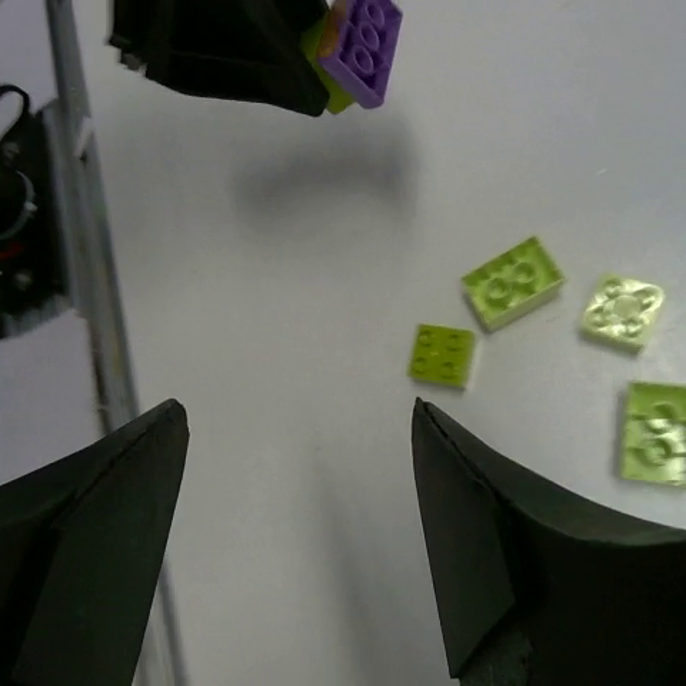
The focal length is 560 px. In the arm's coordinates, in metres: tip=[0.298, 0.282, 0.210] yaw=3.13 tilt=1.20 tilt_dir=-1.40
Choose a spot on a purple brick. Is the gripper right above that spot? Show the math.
Purple brick: pixel (356, 53)
Spot straight below the gripper: (449, 464)
Error right in the image ≈ -0.007 m
Error up in the image ≈ 0.177 m
Image right, in the arm's axes = (cos(yaw), sin(yaw)) = (cos(3.13), sin(3.13)) = (-1.000, 0.012)
Image up, in the arm's axes = (-sin(yaw), cos(yaw)) = (-0.012, -1.000)
Move = error right * image right + error up * image up = -0.007 * (-1.000, 0.012) + 0.177 * (-0.012, -1.000) = (0.005, -0.177) m
Target = tip + move = (0.298, 0.282) + (0.005, -0.177) = (0.303, 0.105) m
Distance to move = sqrt(0.005^2 + (-0.177)^2) = 0.177 m
Lined up (within 0.02 m)? 0.177 >= 0.02, so no
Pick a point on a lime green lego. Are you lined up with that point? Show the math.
Lime green lego: pixel (520, 279)
Spot straight below the gripper: (449, 464)
Error right in the image ≈ 0.049 m
Error up in the image ≈ 0.097 m
Image right, in the arm's axes = (cos(yaw), sin(yaw)) = (cos(3.13), sin(3.13)) = (-1.000, 0.012)
Image up, in the arm's axes = (-sin(yaw), cos(yaw)) = (-0.012, -1.000)
Move = error right * image right + error up * image up = 0.049 * (-1.000, 0.012) + 0.097 * (-0.012, -1.000) = (-0.050, -0.096) m
Target = tip + move = (0.298, 0.282) + (-0.050, -0.096) = (0.248, 0.186) m
Distance to move = sqrt((-0.050)^2 + (-0.096)^2) = 0.108 m
Lined up (within 0.02 m)? 0.108 >= 0.02, so no
